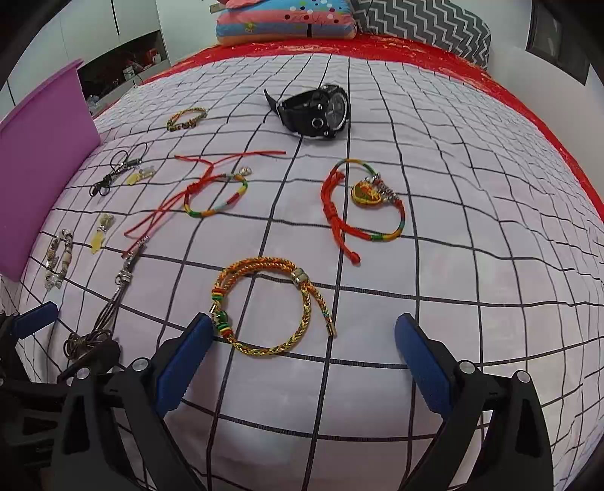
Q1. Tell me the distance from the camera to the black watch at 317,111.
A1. 6.9 inches.

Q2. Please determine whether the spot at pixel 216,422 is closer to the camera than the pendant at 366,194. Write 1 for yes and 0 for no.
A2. 1

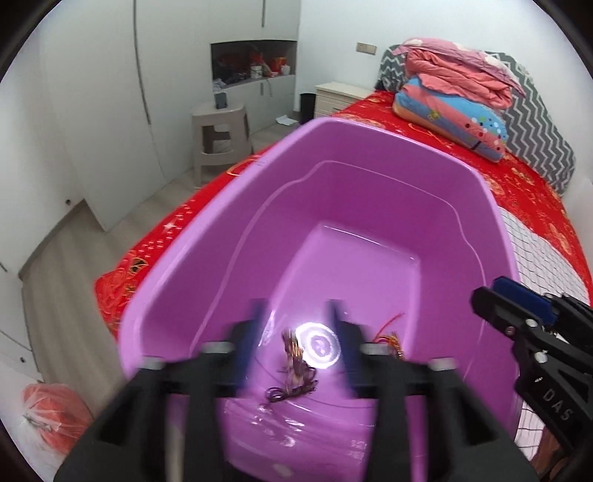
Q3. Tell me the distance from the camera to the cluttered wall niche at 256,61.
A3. 60.3 inches.

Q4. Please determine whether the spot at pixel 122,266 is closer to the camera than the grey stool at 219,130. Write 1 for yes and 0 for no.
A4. 1

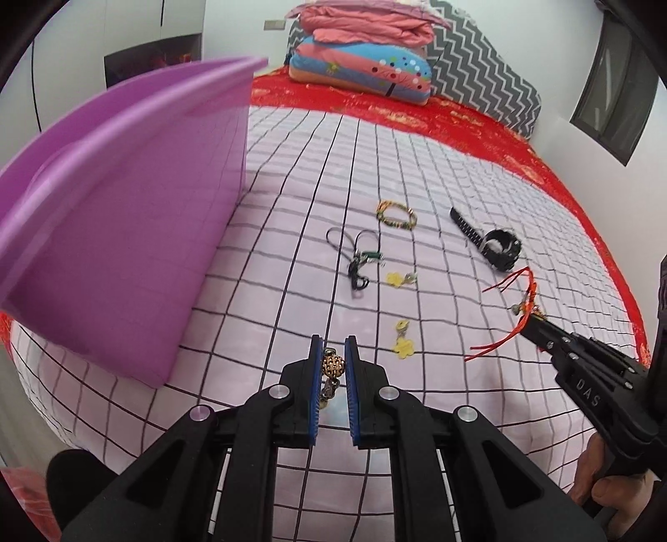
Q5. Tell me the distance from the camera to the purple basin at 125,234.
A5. 3.8 inches.

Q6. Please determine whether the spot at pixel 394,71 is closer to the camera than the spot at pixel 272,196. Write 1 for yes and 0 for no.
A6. 0

